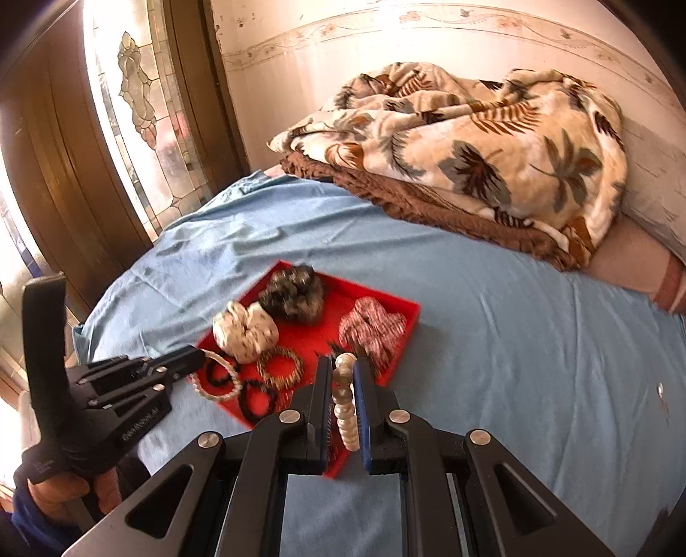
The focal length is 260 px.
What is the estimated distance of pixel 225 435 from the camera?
25.7 cm

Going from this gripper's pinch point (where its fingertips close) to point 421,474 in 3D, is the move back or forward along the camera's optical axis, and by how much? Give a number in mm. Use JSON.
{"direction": "back", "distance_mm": 77}

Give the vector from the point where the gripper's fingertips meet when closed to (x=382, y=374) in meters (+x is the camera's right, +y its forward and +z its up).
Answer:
(0.047, 0.153, -0.051)

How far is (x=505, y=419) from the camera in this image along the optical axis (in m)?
0.237

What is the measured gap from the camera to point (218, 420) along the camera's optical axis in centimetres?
27.0

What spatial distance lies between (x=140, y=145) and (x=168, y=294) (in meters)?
0.737

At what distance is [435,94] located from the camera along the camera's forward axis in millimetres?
453

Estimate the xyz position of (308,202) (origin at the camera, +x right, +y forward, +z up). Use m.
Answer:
(-0.074, 0.606, 0.227)

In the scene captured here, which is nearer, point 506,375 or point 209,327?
point 506,375

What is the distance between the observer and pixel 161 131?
707 mm

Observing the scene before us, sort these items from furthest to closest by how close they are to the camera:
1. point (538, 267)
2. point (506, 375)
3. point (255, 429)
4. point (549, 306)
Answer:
point (538, 267)
point (549, 306)
point (506, 375)
point (255, 429)

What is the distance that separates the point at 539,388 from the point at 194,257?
0.648 metres

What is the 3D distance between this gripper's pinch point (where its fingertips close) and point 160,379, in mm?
125

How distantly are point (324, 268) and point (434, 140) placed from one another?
0.328 m

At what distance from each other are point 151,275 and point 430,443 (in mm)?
636

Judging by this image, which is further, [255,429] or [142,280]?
[142,280]

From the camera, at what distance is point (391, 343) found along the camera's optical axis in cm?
30.1

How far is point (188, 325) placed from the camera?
37.7 cm

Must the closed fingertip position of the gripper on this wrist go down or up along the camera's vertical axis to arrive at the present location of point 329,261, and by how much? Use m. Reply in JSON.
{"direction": "up", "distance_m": 0.097}

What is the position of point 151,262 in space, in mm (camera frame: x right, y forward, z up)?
(-455, 519, 81)

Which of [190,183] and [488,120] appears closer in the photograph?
[488,120]

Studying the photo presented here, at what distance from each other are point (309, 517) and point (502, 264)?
482mm

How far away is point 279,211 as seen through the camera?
60.6 centimetres

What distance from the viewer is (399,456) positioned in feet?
0.214

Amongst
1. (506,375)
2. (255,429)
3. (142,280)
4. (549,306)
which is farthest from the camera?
(142,280)

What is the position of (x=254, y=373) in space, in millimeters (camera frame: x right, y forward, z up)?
(-107, 311, -99)

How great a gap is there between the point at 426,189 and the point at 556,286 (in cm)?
32.1
